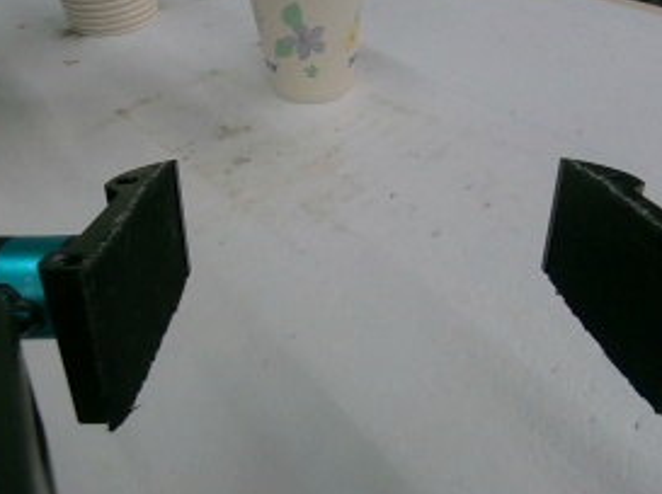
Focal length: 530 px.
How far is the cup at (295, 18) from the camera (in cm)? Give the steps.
Actual size ≈ 5.8 cm
Edges: (255, 18), (360, 18)
Size in pixels = 360 - 255 = 105 px
Depth = focal length × actual size / size in pixels = 530 × 5.8 / 105 = 29.3 cm
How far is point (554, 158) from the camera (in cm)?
27.2
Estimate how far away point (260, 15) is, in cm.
29.2
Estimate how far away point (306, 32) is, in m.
0.287
